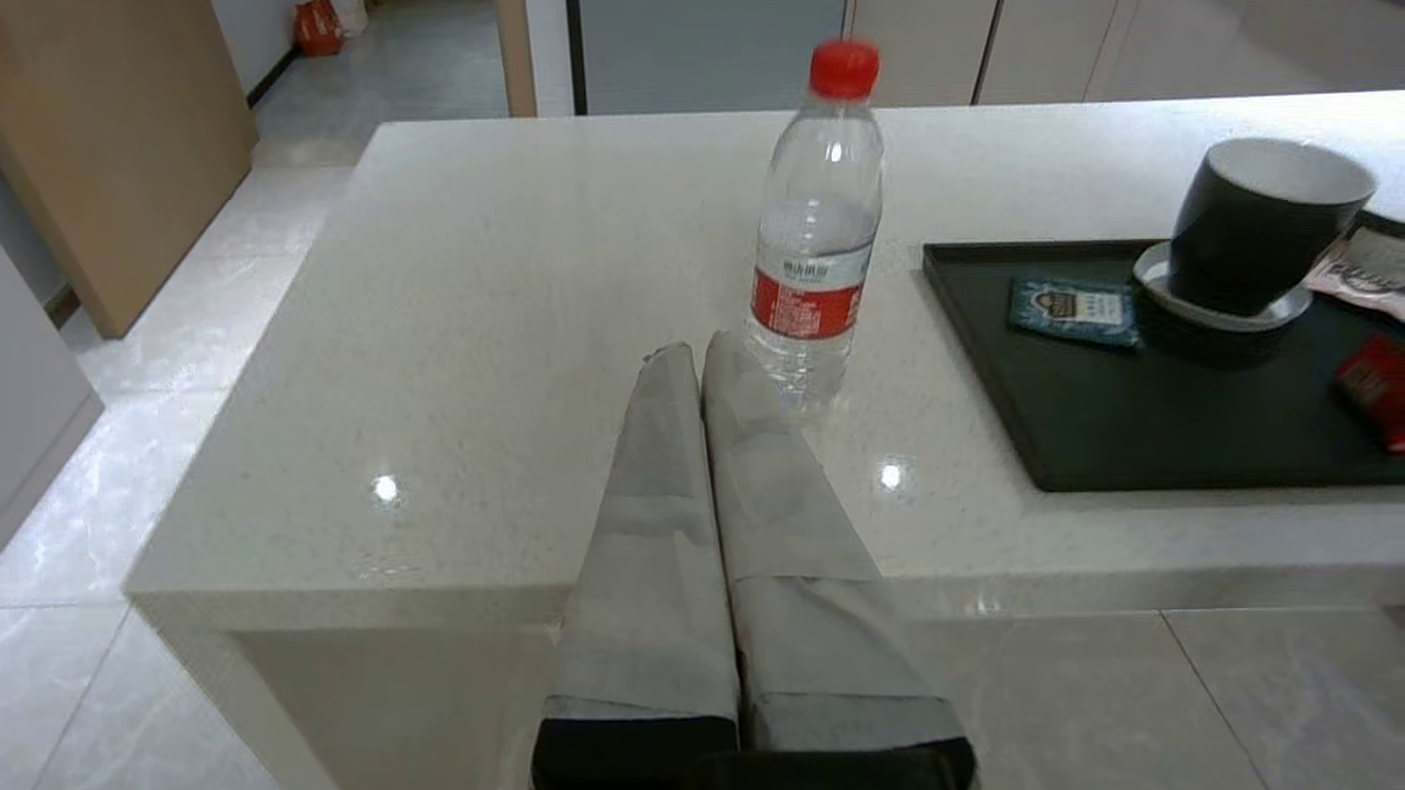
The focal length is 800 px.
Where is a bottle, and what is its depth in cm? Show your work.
Location: (822, 181)
Edge pixels: (760, 215), (874, 234)
Apparent span = √((874 - 760)² + (234 - 215)²) = 116 px
Real span ≈ 6.1 cm
Depth = focal length · real span / apparent span = 800 · 6.1 / 116 = 42.1 cm
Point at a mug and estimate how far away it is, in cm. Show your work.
Location: (1277, 193)
Edge pixels: (1229, 313), (1301, 143)
Apparent span = √((1301 - 1229)² + (313 - 143)²) = 185 px
Real span ≈ 11.2 cm
Depth = focal length · real span / apparent span = 800 · 11.2 / 185 = 48.4 cm
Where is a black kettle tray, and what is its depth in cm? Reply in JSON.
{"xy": [1126, 421], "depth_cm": 47.5}
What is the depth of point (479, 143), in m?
0.77
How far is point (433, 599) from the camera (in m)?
0.41
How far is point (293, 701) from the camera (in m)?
0.49
